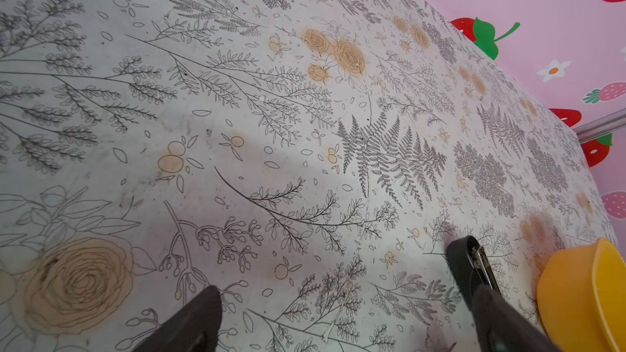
<question>What's the approach-axis offset to the shallow yellow plastic tray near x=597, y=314 from the fingertips? Tell me briefly.</question>
<answer>98 mm from the fingertips.</answer>
<question>What planar nudge makes the fingers point straight at the shallow yellow plastic tray? Answer in a sentence.</question>
<answer>Move 251 mm to the right and 164 mm down to align with the shallow yellow plastic tray.</answer>
